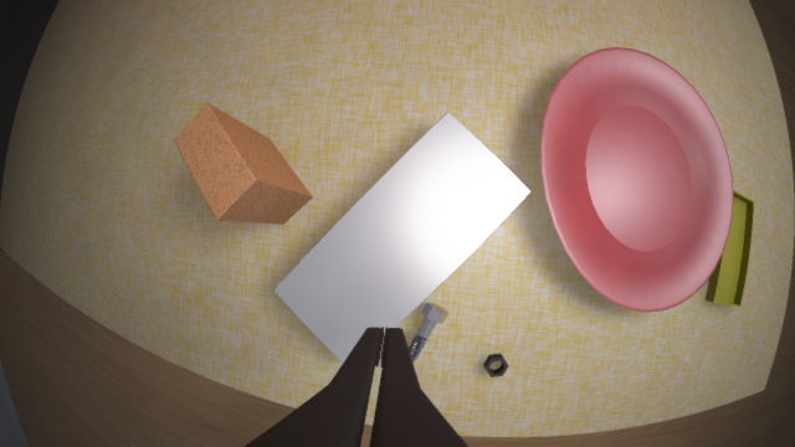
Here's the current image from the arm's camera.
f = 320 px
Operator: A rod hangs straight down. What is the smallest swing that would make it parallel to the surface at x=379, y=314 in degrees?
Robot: 90
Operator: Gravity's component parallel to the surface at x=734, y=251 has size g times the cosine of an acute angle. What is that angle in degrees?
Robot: 90
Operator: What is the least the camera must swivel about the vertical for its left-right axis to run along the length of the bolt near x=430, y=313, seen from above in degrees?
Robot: 64
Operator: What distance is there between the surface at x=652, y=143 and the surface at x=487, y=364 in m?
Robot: 0.234
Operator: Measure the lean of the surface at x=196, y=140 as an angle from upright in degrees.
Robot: 90
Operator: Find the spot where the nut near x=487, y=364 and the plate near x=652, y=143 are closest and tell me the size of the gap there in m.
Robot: 0.082
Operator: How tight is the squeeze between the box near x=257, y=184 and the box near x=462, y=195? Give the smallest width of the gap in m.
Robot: 0.033
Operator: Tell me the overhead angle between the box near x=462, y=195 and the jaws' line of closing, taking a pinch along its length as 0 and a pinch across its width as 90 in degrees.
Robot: 45
